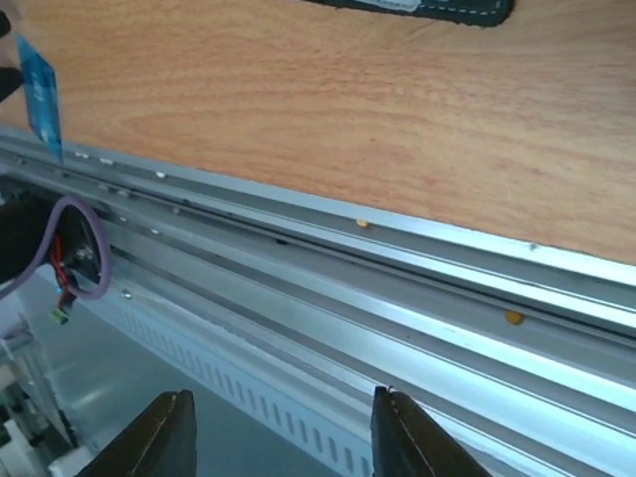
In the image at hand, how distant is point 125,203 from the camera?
0.36 metres

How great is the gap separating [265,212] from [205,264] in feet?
0.20

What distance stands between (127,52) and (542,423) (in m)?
0.25

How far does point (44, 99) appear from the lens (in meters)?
0.37

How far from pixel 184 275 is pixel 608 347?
0.24 metres

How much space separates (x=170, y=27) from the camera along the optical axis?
237 mm

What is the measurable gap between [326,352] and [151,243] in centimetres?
15.1

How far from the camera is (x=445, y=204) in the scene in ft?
0.59

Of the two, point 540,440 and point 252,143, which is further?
point 252,143

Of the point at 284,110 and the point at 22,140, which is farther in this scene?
the point at 22,140

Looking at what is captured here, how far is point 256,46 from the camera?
20.7 centimetres

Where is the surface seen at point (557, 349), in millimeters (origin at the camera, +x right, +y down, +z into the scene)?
(78, 36, 180)

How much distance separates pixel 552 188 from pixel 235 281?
0.592ft

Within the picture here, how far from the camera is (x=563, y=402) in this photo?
18.3cm

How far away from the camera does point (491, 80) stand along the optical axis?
15.1 centimetres

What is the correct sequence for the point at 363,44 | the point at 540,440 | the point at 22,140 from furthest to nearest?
1. the point at 22,140
2. the point at 540,440
3. the point at 363,44

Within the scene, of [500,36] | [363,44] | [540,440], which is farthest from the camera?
[540,440]

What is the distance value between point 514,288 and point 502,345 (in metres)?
0.02

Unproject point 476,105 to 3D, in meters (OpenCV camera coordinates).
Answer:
(0.046, -0.039, 0.157)

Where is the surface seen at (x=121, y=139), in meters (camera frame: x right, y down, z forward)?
(-0.119, -0.060, 0.316)

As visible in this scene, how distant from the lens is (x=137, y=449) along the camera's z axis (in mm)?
69

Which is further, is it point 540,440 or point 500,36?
point 540,440

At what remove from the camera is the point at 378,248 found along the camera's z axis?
0.739 ft
